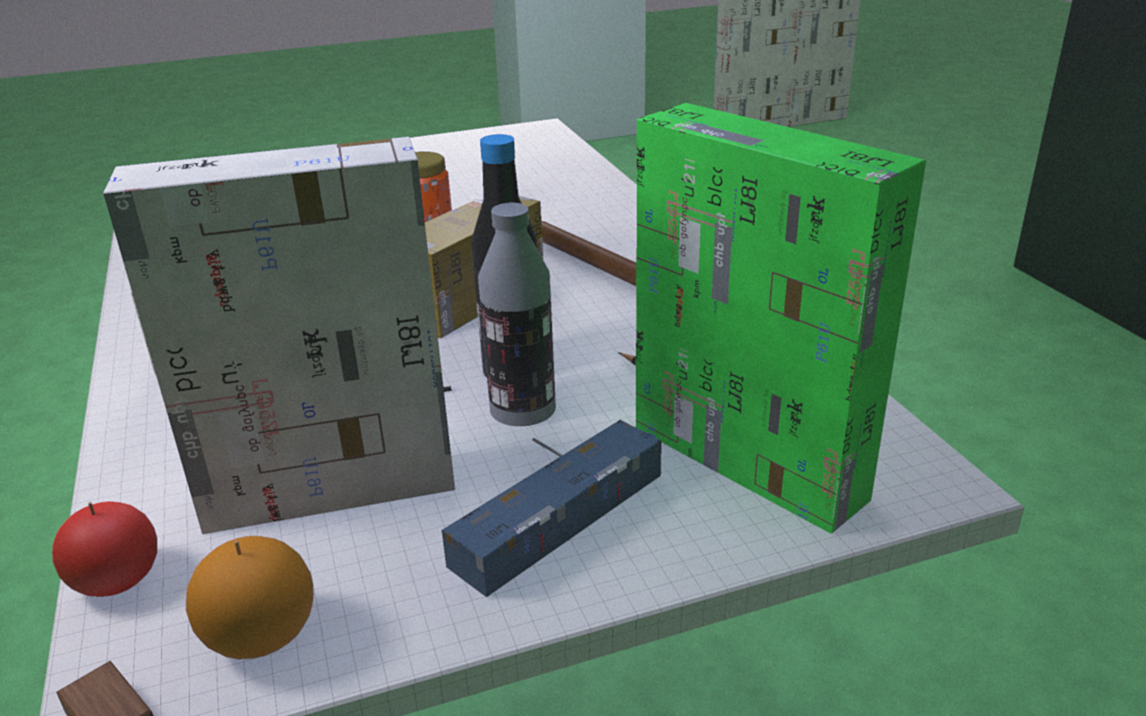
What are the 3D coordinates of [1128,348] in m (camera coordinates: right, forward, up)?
(1.234, 2.147, 0.021)

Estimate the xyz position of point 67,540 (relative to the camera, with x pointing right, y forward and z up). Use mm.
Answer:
(-346, 662, -125)

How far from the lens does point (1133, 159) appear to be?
210.9 cm

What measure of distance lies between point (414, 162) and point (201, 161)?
0.145 m

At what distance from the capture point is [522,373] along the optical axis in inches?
32.93

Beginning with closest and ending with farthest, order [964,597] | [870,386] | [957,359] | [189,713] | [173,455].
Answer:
[189,713] < [870,386] < [173,455] < [964,597] < [957,359]

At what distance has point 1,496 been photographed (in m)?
1.804

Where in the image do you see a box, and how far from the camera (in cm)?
(289,326), 68.2 cm

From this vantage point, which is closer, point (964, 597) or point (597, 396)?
point (597, 396)

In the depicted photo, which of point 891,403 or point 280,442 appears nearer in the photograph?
point 280,442

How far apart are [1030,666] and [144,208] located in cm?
132.4

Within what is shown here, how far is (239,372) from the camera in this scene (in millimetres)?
690

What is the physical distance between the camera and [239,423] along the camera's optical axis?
71.0cm

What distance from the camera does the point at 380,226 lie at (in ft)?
2.174

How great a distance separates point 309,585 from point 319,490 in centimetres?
13.1

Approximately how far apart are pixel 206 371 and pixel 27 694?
3.316ft

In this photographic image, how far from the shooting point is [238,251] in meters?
0.647

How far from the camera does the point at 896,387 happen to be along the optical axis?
203.6cm
